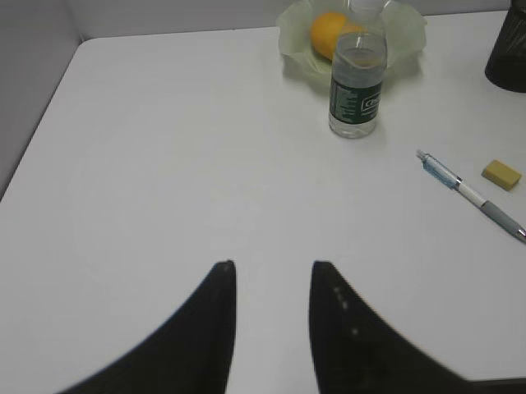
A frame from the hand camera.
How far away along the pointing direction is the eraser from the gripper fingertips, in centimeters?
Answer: Looks like 31.3 cm.
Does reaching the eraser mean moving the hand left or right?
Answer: Pretty sure it's right.
